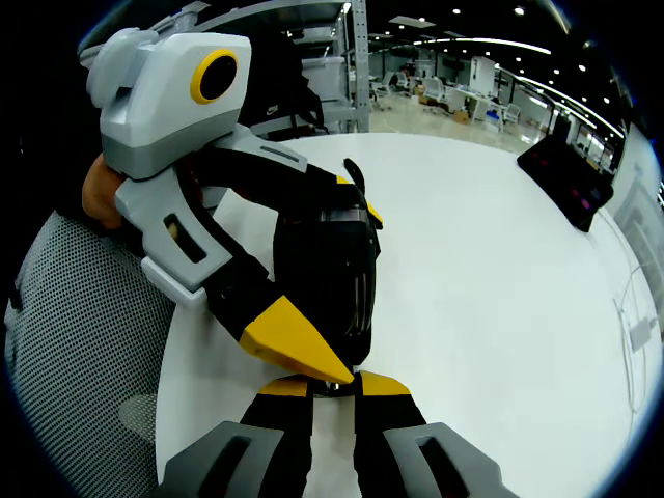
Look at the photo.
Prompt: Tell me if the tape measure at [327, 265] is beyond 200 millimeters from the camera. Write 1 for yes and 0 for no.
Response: 0

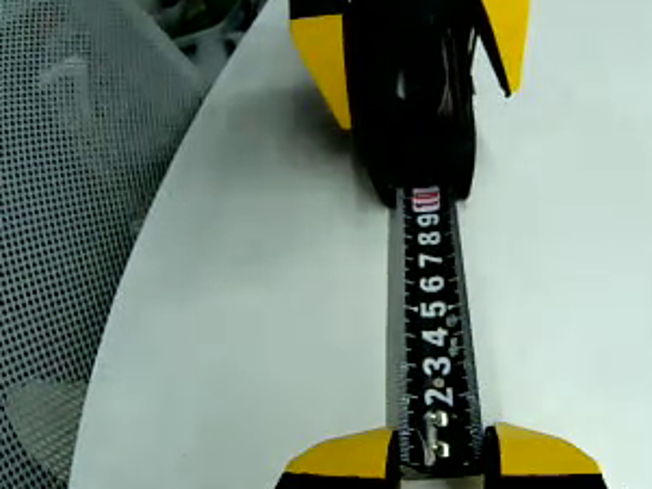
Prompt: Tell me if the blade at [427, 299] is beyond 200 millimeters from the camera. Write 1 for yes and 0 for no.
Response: 0

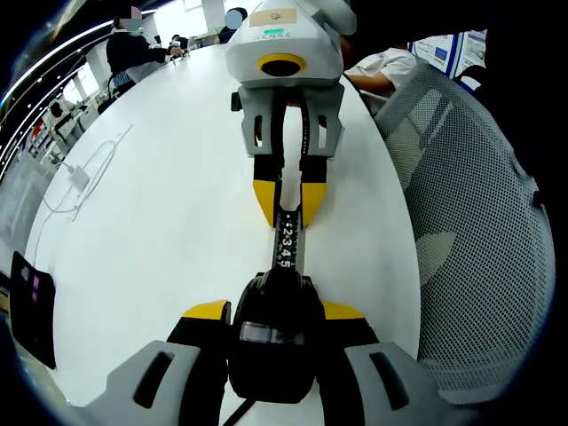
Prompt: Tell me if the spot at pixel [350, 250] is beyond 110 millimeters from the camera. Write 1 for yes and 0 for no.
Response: 1

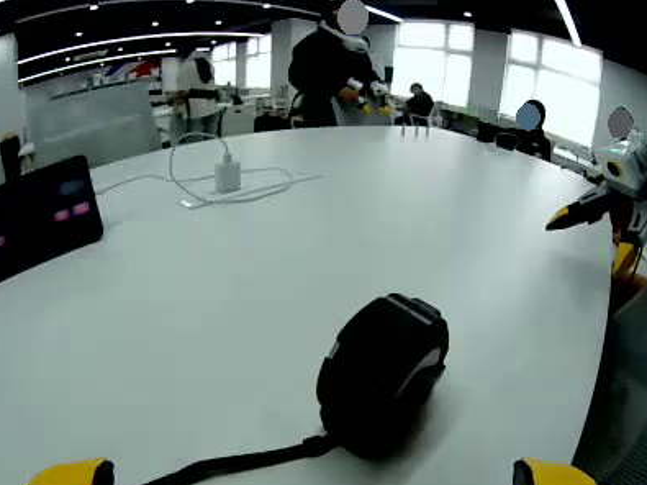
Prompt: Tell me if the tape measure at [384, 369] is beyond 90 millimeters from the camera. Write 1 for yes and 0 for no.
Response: 1

